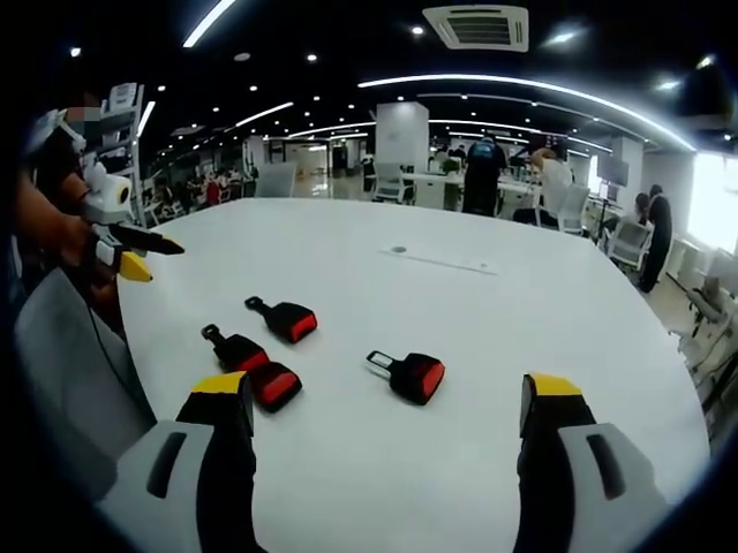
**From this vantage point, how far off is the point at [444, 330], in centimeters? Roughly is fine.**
It's about 35 cm away.

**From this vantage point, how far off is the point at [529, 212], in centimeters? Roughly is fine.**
It's about 257 cm away.

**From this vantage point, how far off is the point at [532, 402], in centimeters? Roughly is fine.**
It's about 7 cm away.

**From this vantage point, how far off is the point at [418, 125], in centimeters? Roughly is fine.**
It's about 462 cm away.

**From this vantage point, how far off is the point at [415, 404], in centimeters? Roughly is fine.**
It's about 23 cm away.

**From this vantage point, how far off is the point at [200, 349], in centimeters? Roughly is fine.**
It's about 29 cm away.

